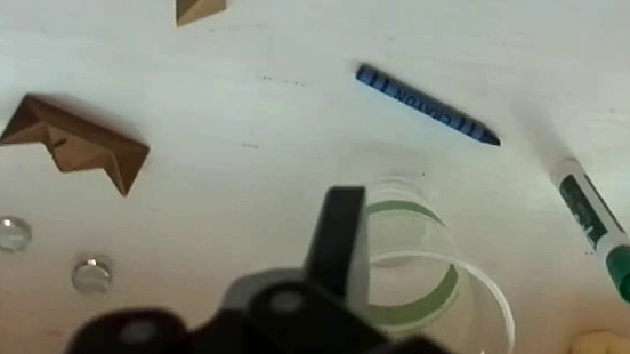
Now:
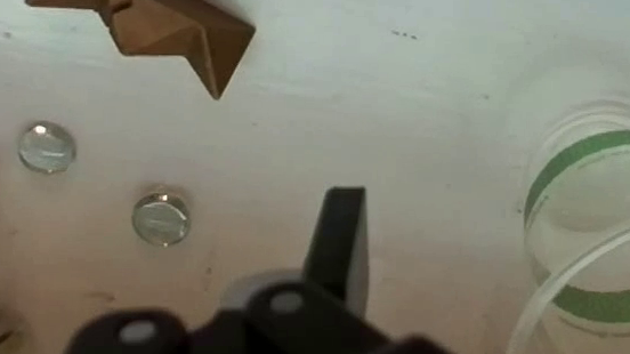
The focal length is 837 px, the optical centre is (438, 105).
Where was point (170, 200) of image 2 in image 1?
[97, 263]
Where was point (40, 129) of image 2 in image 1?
[6, 222]
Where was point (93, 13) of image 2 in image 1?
[41, 145]
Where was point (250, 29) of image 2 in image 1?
[146, 149]
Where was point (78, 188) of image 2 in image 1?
[34, 260]
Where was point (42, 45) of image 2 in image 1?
[8, 168]
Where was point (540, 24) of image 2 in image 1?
[337, 134]
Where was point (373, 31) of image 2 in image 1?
[228, 145]
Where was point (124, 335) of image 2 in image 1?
on the gripper
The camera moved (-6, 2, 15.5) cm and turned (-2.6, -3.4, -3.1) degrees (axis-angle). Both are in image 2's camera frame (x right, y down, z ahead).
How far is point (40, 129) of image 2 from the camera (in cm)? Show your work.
In image 1: (6, 222)
Lens distortion: small
Corrected for the turn = (6, 222) rotated by (2.6, 3.4, 3.1) degrees = (64, 159)
Parallax in y = 159 - 129 = 30 px
Pixels from centre = 159 - 105 = 54 px
Depth = (focal length · move down - pixels from centre · move ahead) / parallax = (837 · 2 - 54 · 15.5) / 30 = (1674 - 837) / 30 = 837 / 30 = 27.9 cm
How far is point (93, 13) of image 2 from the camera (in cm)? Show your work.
In image 1: (41, 145)
Lens distortion: small
Corrected for the turn = (41, 145) rotated by (2.6, 3.4, 3.1) degrees = (100, 87)
Parallax in y = 87 - 13 = 74 px
Pixels from centre = 87 - 105 = -18 px
Depth = (focal length · move down - pixels from centre · move ahead) / parallax = (837 · 2 - (-18) · 15.5) / 74 = (1674 - (-279)) / 74 = 1953 / 74 = 26.4 cm
